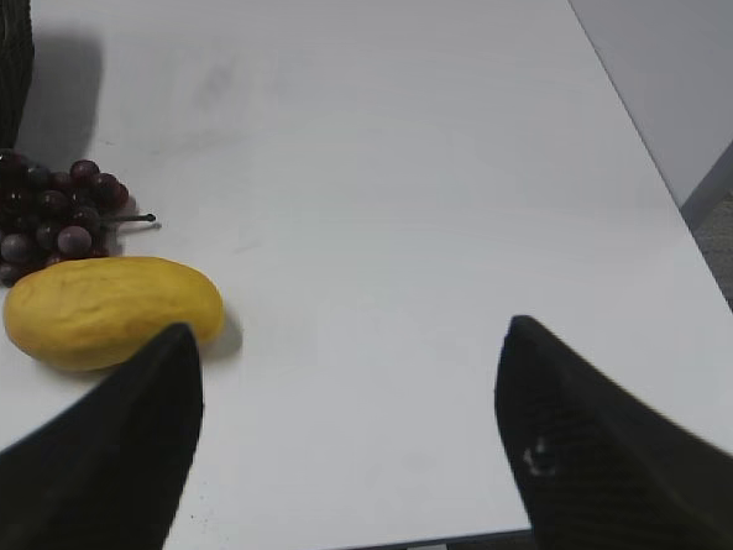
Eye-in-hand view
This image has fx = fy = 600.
<question>How far away from the viewer does the spot at pixel (418, 241) sit? Roughly is fine. Use a full sentence.</question>
<answer>From where the picture was taken, the spot at pixel (418, 241) is about 428 mm away.</answer>
<question>How far away from the viewer does the spot at pixel (420, 507) sit? Roughly is fine. Use a full sentence.</question>
<answer>From where the picture was taken, the spot at pixel (420, 507) is about 329 mm away.</answer>
<question>How far away from the viewer does the spot at pixel (680, 225) sit? Roughly is fine. Use a full sentence.</question>
<answer>From where the picture was taken, the spot at pixel (680, 225) is about 435 mm away.</answer>
<question>How far away from the viewer does the spot at pixel (631, 382) sit? Roughly is fine. Use a full sentence.</question>
<answer>From where the picture was taken, the spot at pixel (631, 382) is about 364 mm away.</answer>
<question>How far away from the viewer does the spot at pixel (263, 194) sit? Roughly is fine. Use a full sentence.</question>
<answer>From where the picture was taken, the spot at pixel (263, 194) is about 456 mm away.</answer>
<question>How far away from the viewer does the spot at pixel (645, 99) sit? Roughly is fine. Use a full sentence.</question>
<answer>From where the picture was taken, the spot at pixel (645, 99) is about 484 mm away.</answer>
<question>Measure the spot at pixel (631, 382) to the spot at pixel (420, 507), straight line. Roughly is fine. Use a full sentence.</question>
<answer>The straight-line distance between the spot at pixel (631, 382) and the spot at pixel (420, 507) is 144 mm.</answer>
